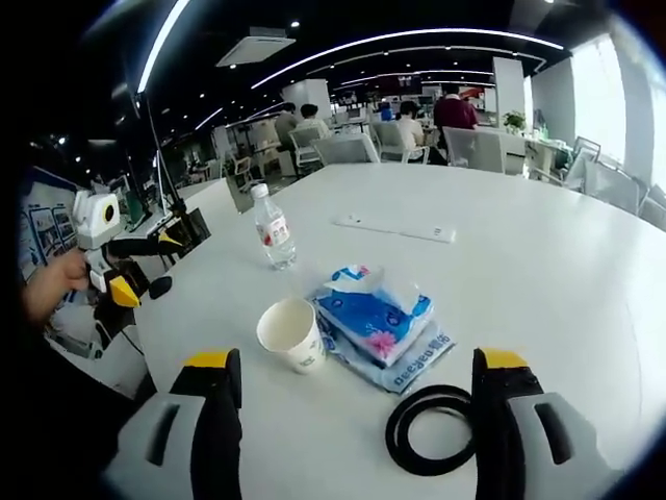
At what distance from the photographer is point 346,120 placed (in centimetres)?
348.5

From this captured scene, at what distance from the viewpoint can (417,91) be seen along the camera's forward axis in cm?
254.0

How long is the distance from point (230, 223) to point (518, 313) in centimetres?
90.3

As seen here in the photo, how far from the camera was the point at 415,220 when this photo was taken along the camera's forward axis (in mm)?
536

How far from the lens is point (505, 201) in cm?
56.0

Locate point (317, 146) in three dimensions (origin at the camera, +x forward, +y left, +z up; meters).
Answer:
(1.242, 0.200, 0.666)

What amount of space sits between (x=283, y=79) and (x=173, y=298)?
5.682 m

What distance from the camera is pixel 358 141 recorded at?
1.048m

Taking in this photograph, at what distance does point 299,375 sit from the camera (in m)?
0.262

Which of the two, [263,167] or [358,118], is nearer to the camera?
[358,118]

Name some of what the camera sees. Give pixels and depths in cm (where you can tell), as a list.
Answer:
- cup (290,333): 26.1 cm
- bottle (273,229): 40.5 cm
- table (551,271)
- thin white strip (395,227): 52.4 cm

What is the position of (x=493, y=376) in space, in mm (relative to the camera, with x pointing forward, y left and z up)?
(61, -54, -47)

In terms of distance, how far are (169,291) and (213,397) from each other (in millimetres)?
616

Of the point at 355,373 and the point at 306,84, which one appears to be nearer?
the point at 355,373

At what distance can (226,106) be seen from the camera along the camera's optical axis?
398.4cm

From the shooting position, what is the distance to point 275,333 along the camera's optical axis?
0.830 ft

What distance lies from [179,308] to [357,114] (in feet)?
12.891
